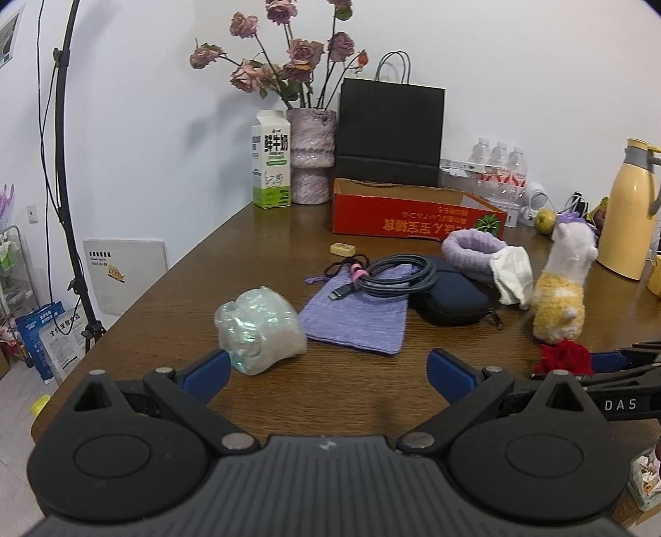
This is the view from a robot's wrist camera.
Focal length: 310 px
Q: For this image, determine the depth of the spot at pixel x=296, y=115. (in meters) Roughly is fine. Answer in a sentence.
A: The range from the camera to the spot at pixel x=296, y=115 is 0.65 meters.
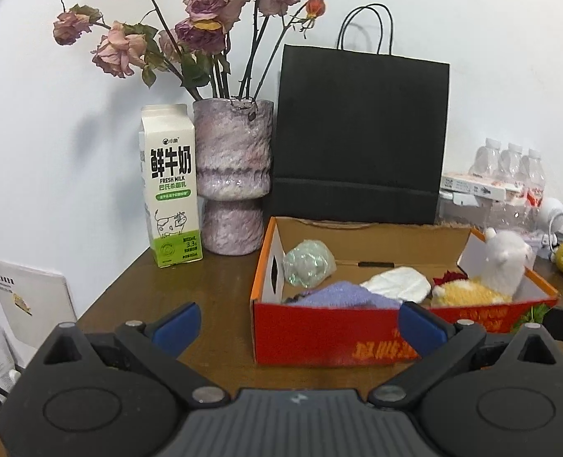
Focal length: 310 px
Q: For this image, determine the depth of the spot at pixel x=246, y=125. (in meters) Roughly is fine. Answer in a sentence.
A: The range from the camera to the spot at pixel x=246, y=125 is 0.41 meters.
